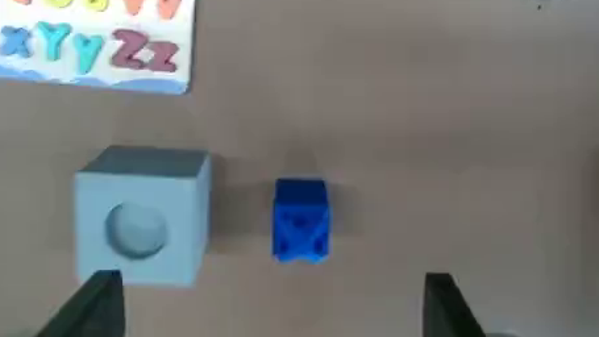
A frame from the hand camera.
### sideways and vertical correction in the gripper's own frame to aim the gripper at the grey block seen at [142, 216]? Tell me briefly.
It's 12.2cm left and 6.1cm down.

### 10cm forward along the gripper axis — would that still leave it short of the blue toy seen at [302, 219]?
yes

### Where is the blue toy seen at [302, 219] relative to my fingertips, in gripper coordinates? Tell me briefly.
Move 0.3cm right, 6.3cm down and 24.1cm forward.

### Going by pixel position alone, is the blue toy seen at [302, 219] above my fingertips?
Yes.

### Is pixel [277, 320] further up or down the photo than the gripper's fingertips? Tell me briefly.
In the photo, pixel [277, 320] appears further down.

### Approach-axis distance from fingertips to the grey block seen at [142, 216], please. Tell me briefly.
23.6cm or so.

